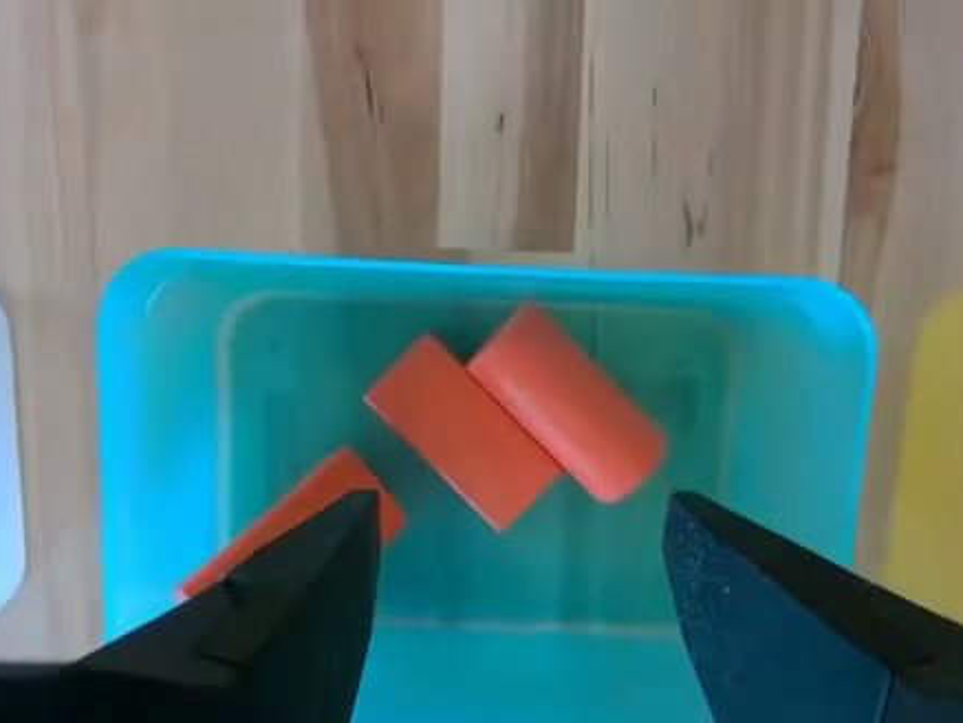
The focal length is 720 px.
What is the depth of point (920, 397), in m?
0.236
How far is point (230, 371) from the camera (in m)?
0.235
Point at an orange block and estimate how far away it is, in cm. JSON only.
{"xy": [428, 397], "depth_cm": 21.4}
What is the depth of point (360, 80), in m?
0.225
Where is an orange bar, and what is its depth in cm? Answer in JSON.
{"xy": [532, 367], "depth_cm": 21.0}
